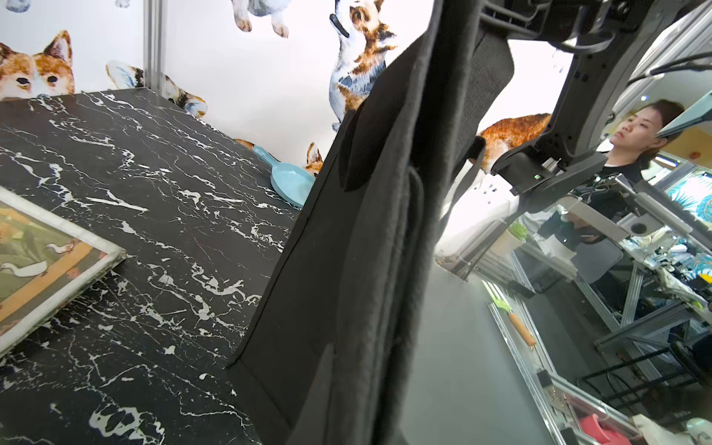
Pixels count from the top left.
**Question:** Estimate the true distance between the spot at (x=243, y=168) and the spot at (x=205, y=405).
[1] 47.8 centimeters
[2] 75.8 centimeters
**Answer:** [1] 47.8 centimeters

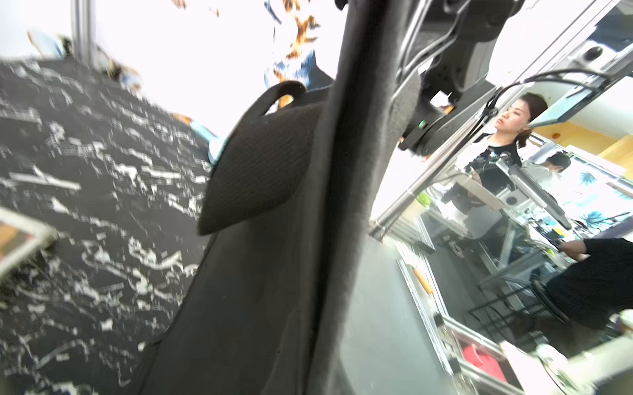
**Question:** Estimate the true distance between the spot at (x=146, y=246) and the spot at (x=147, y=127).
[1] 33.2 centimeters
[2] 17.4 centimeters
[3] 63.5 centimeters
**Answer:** [1] 33.2 centimeters

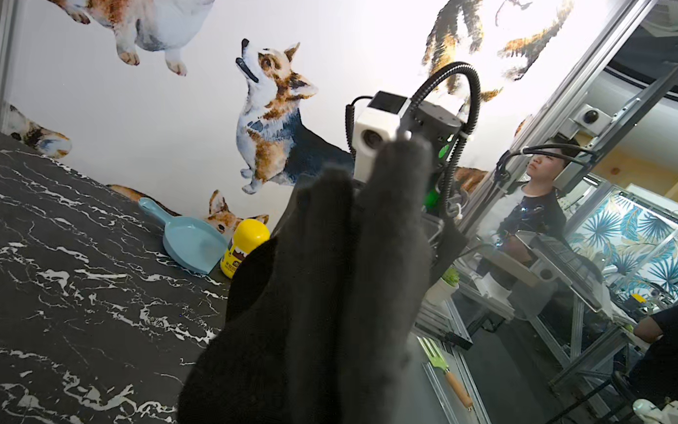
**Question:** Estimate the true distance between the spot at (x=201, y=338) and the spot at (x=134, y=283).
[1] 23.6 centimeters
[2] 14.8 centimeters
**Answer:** [2] 14.8 centimeters

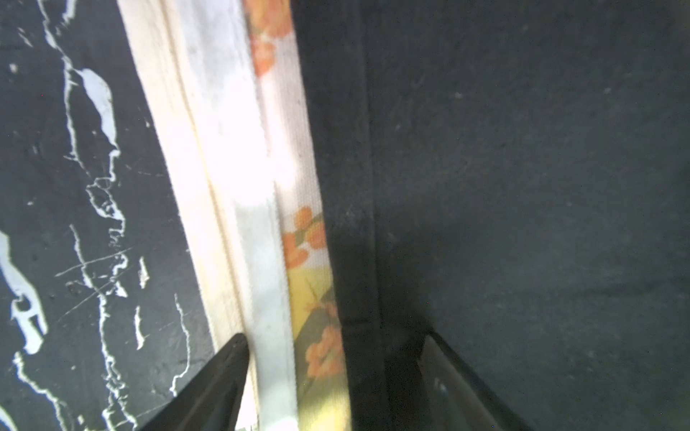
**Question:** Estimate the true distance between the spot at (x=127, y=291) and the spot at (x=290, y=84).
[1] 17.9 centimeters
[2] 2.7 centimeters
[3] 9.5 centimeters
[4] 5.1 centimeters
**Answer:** [3] 9.5 centimeters

